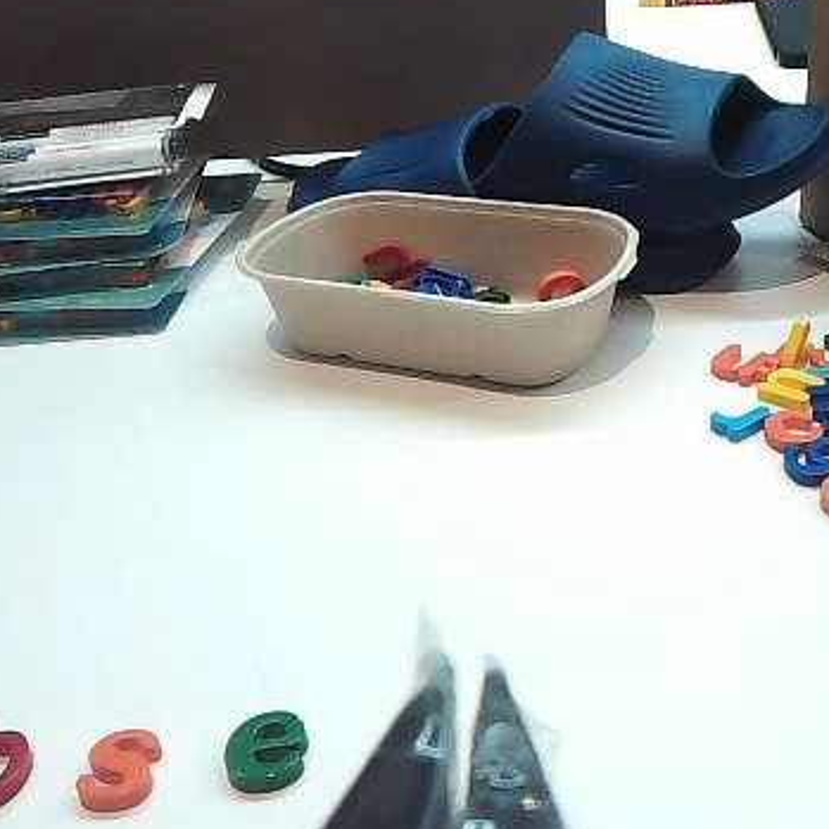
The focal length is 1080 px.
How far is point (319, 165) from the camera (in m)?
0.68
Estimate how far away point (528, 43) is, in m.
0.71
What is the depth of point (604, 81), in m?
0.55
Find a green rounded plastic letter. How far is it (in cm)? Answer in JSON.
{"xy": [264, 749], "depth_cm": 30.4}
